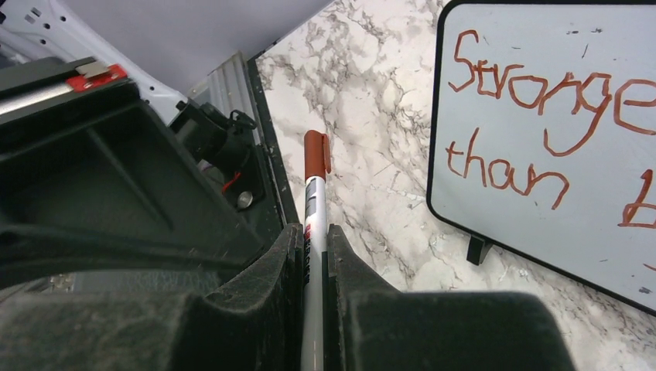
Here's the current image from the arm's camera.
From the viewpoint of this photo, the point at (61, 100) is 11.6 cm away.
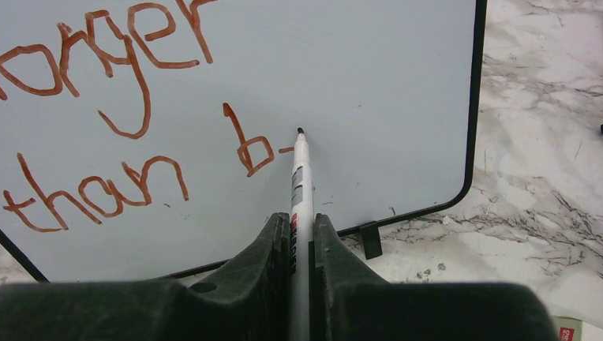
From the viewpoint of this photo, the point at (287, 304) is 11.0 cm away.
